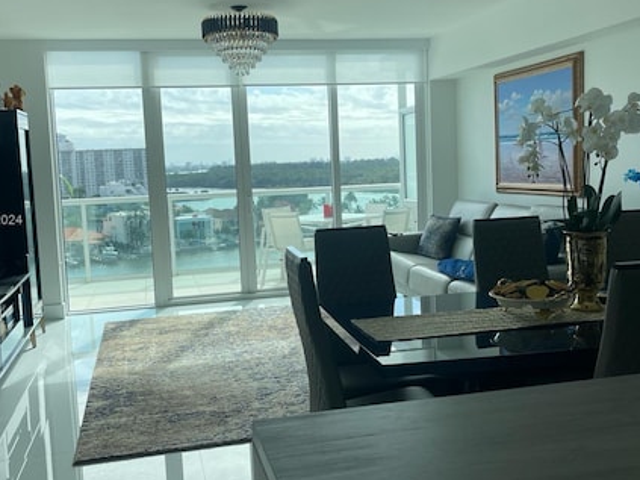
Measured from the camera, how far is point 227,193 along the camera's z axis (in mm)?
6597

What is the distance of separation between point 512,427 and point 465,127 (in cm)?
610

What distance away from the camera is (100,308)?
643 centimetres

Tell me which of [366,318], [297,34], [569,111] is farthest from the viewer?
[297,34]

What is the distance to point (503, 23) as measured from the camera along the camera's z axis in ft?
17.2

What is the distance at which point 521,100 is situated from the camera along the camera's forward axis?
564 cm

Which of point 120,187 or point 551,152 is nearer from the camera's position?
point 551,152

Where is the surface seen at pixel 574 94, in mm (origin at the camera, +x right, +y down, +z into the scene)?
(1888, -1081, 4956)

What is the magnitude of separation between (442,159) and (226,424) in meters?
4.32

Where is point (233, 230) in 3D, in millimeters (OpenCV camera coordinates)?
(-861, -93, 6660)

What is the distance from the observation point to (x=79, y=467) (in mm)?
3063

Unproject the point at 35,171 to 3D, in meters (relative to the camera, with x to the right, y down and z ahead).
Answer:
(-2.55, -0.61, 5.94)

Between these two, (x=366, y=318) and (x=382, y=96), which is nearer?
(x=366, y=318)

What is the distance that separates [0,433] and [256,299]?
3.37 meters

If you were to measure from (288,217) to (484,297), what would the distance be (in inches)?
153

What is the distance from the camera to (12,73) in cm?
581

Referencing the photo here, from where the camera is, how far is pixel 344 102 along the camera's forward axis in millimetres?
6782

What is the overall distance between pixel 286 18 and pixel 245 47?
0.94 metres

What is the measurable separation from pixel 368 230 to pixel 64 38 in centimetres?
390

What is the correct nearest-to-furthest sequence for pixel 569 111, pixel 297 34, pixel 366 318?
pixel 366 318 → pixel 569 111 → pixel 297 34

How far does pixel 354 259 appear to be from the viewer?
336 cm

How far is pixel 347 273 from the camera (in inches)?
132
